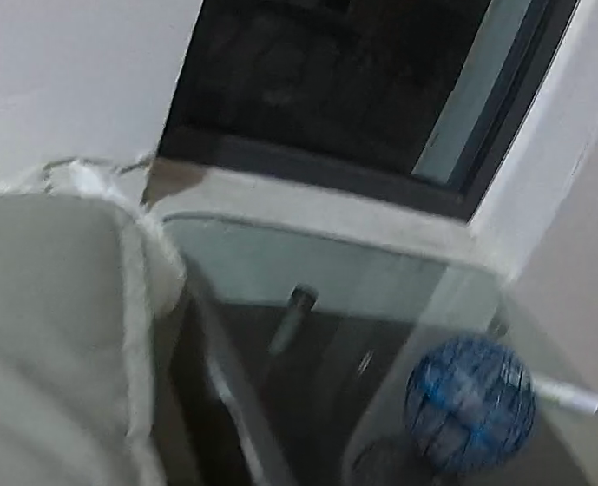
Euclidean distance the surface at column 544, row 449 to the surface at column 224, row 101	470 mm
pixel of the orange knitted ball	Not in view
depth to the blue ball	398 mm
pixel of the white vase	Not in the image
